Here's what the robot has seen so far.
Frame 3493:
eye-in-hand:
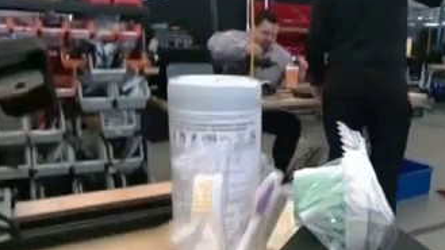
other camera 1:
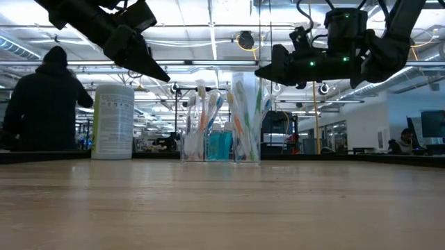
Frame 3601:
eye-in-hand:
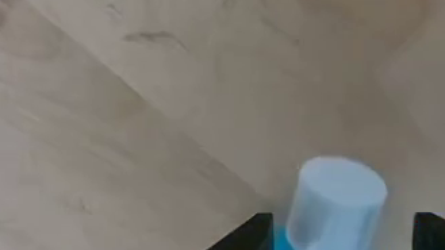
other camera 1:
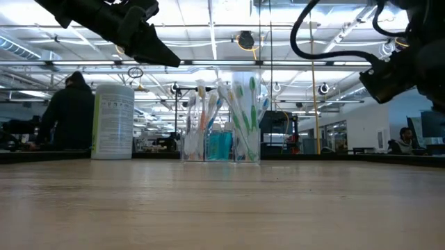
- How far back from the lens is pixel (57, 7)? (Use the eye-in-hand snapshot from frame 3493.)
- It's 2.05 meters away.
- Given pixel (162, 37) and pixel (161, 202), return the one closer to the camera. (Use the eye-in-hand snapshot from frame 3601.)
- The closer one is pixel (162, 37).
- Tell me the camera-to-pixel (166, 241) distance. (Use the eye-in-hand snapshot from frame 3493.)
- Depth: 0.58 meters.
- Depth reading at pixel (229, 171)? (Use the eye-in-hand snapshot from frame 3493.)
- 0.48 meters, roughly.
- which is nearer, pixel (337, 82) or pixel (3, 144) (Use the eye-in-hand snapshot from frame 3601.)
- That would be pixel (337, 82).
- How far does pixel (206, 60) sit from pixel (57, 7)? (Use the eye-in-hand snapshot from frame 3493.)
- Just about 0.72 meters.
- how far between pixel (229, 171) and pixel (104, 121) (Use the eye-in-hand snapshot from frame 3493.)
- Around 1.79 meters.
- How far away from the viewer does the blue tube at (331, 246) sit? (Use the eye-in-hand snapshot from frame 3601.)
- Estimated at 0.12 meters.
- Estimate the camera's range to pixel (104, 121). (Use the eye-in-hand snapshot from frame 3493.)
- 2.19 meters, roughly.
